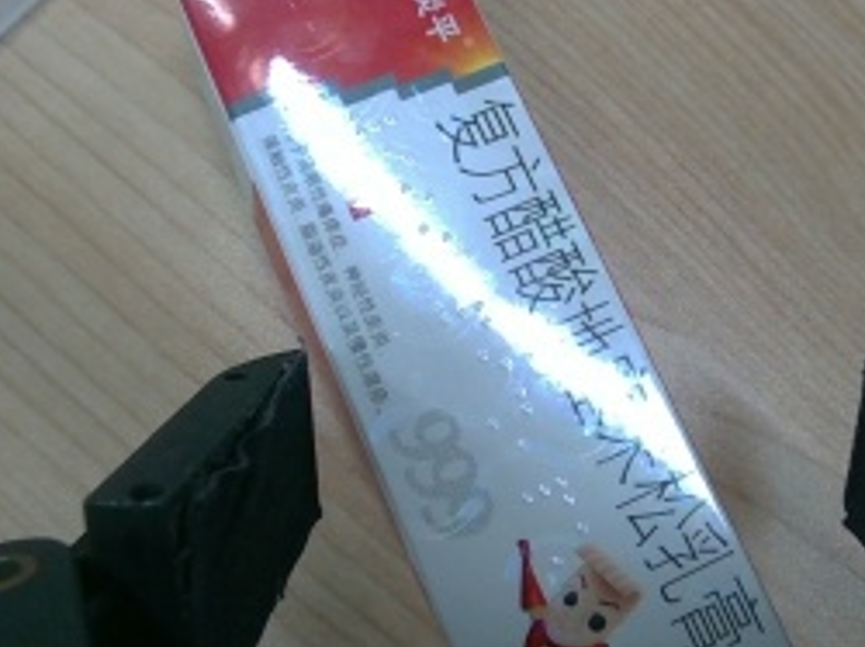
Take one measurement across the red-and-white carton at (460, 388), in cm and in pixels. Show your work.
Physical span: about 3.9 cm
Opposite edges: (362, 437), (622, 308)
Span in the image = sqrt((622 - 362)^2 + (437 - 308)^2) = 290 px
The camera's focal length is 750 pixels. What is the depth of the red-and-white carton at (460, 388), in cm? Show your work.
Depth = focal length * physical span / span in the image = 750 * 3.9 / 290 = 10.1 cm
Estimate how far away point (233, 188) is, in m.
0.128
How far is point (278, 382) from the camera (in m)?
0.083
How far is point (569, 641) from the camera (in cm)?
9.4
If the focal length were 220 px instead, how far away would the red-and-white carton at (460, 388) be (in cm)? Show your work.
Depth = focal length * physical span / span in the image = 220 * 3.9 / 290 = 3.0 cm
